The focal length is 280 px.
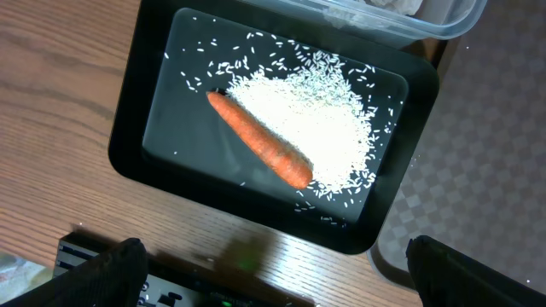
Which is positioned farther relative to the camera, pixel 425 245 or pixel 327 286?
pixel 327 286

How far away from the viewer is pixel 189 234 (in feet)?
1.033

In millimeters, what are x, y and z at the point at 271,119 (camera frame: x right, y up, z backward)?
(-3, 36, -286)

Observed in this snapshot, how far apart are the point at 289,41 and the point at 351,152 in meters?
0.127

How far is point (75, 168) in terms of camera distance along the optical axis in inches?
12.49

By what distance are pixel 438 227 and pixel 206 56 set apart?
11.70 inches

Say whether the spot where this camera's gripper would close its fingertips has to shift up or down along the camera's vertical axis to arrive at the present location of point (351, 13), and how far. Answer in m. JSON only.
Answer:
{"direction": "up", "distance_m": 0.132}

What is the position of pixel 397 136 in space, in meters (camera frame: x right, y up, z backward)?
(0.121, 0.017, -0.273)

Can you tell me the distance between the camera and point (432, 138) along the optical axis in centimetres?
27.1

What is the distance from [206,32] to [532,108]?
325mm

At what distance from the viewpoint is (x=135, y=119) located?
0.948 ft

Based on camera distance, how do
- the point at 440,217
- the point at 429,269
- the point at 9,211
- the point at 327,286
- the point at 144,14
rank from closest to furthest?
the point at 429,269, the point at 144,14, the point at 440,217, the point at 327,286, the point at 9,211

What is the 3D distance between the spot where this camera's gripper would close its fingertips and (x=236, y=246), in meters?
0.231

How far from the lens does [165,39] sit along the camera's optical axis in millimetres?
283

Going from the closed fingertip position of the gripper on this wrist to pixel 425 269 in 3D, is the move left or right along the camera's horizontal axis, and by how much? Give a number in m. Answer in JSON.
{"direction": "right", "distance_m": 0.047}

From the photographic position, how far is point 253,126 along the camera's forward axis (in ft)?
0.908

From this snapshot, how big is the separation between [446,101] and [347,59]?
0.104 metres

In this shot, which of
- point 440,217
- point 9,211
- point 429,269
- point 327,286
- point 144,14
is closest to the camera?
point 429,269

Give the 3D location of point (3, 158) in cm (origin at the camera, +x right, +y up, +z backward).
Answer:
(-32.1, -0.4, -32.5)

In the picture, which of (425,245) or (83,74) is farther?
(83,74)

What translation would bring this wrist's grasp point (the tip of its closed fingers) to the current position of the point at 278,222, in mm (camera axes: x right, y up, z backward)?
(5, -35, -187)

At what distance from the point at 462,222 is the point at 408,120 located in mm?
121

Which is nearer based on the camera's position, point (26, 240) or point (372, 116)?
point (372, 116)

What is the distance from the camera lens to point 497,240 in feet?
0.921

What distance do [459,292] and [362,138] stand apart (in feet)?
0.727

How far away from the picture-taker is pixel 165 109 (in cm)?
29.6

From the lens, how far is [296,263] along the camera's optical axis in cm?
30.8
